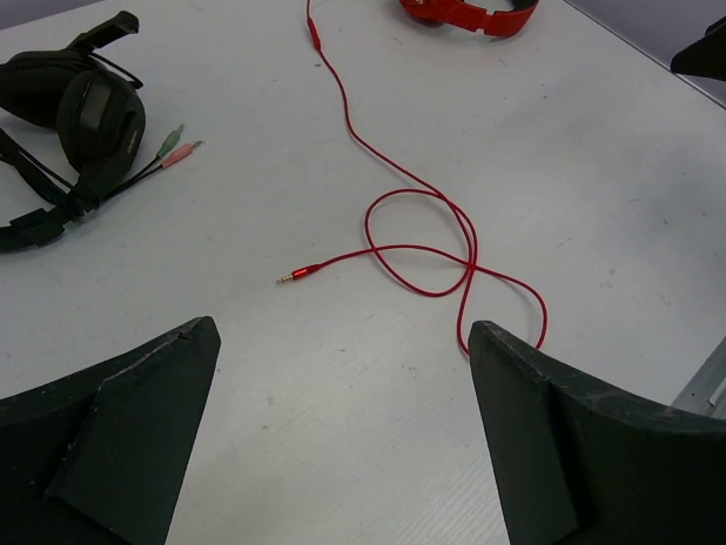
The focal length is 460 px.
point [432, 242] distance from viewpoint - 42.4 cm.
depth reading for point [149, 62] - 48.9 cm.
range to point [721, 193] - 50.4 cm.
